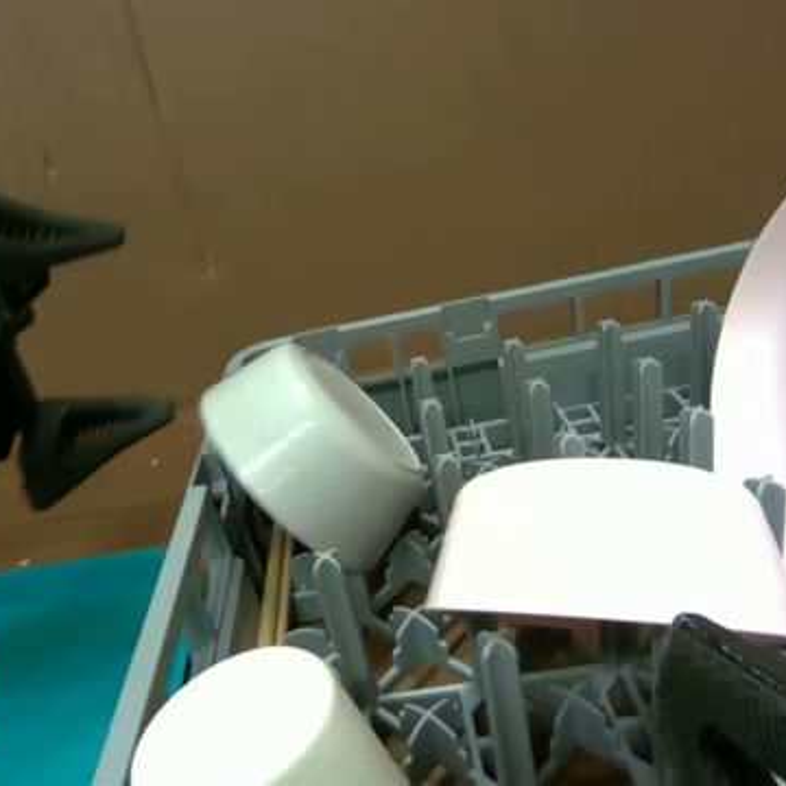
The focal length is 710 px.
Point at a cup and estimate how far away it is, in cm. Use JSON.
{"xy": [263, 723], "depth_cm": 16.9}
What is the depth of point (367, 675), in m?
0.283
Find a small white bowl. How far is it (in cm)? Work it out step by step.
Pixel: (315, 450)
Opposite edges: (237, 373), (396, 532)
Apparent size = √((396 - 237)² + (532 - 373)²) = 225 px
Physical size ≈ 10.0 cm
Depth = focal length × physical size / apparent size = 710 × 10.0 / 225 = 31.6 cm
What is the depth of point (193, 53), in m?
0.528
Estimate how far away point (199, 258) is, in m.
0.597
